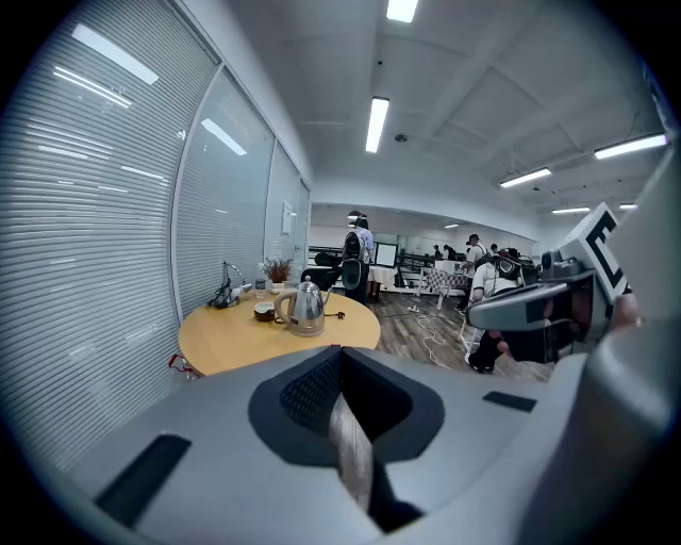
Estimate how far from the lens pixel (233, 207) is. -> 1.08 meters.
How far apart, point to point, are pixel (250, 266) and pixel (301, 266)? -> 1.94 meters.
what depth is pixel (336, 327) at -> 0.70 meters.
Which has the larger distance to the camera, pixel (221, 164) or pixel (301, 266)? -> Pixel (301, 266).
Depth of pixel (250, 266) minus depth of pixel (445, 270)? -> -1.50 meters.
